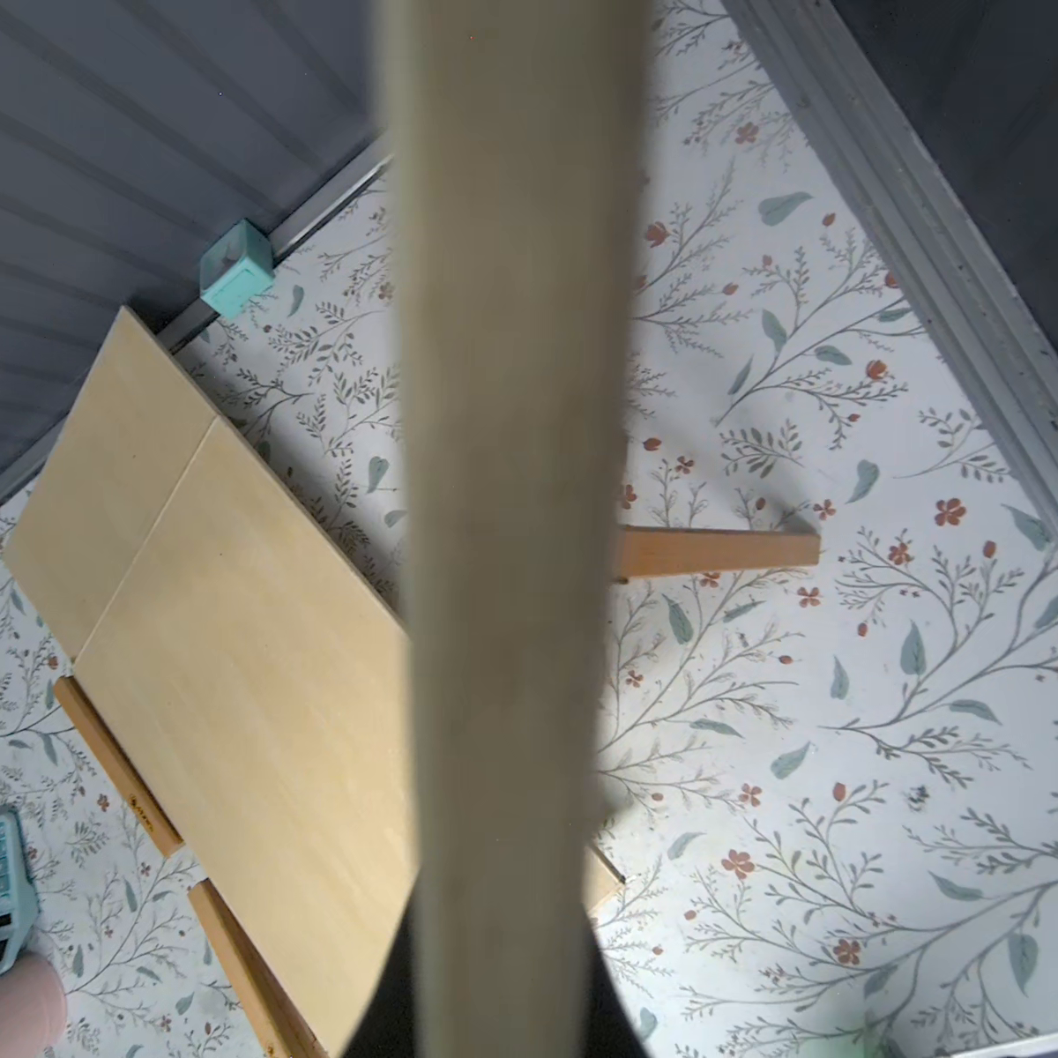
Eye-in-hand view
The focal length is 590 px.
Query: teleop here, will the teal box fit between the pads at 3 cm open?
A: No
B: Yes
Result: A
